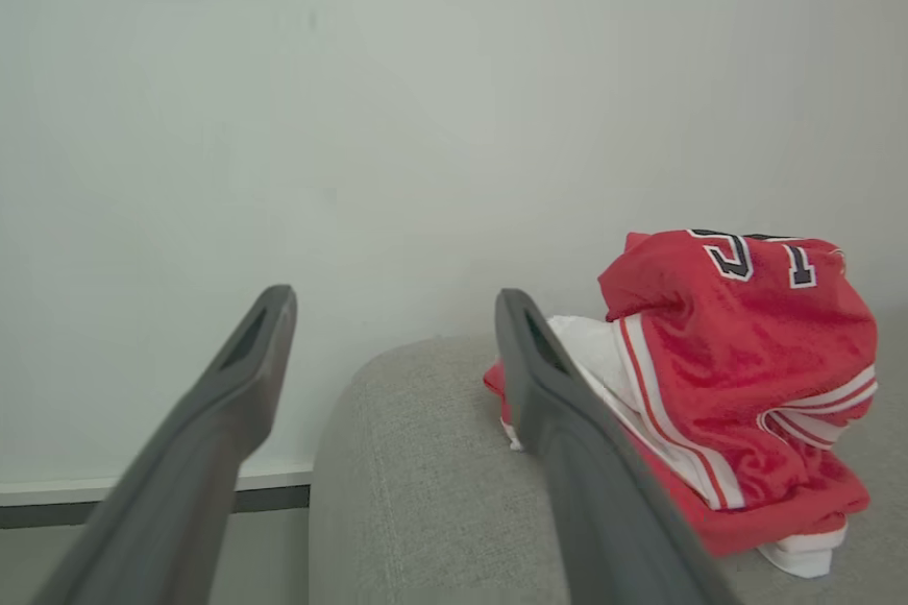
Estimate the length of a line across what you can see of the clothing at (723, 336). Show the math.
Real size ≈ 17.3 cm
Opposite edges: (640, 233), (862, 509)
Size in pixels = √((862 − 640)² + (509 − 233)²) = 354 px
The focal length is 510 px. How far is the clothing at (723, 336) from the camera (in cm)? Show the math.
Depth = focal length × real size / size in pixels = 510 × 17.3 / 354 = 24.9 cm
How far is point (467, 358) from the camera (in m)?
0.419
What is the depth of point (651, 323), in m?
0.286
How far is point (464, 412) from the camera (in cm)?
35.6
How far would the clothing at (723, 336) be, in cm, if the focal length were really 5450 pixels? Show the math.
Depth = focal length × real size / size in pixels = 5450 × 17.3 / 354 = 266.3 cm
